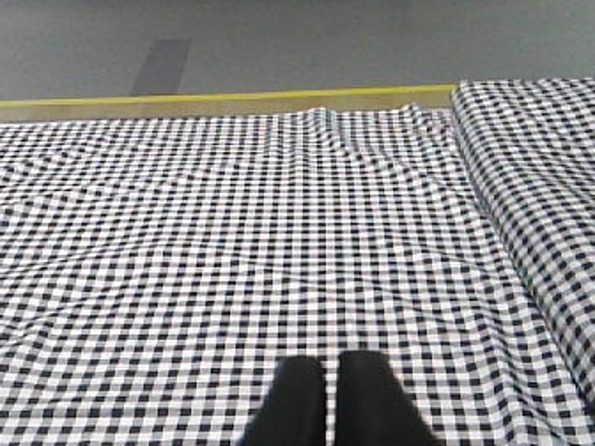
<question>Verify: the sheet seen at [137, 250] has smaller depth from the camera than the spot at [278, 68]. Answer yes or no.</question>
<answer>yes</answer>
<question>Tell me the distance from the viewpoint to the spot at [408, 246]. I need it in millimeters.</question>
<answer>1067mm</answer>
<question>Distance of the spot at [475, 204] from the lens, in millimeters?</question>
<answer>1148mm</answer>
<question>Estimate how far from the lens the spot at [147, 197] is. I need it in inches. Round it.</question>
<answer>48in</answer>
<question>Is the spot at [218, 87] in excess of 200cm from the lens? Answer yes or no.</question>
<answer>yes</answer>
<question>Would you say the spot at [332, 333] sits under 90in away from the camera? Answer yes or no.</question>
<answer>yes</answer>
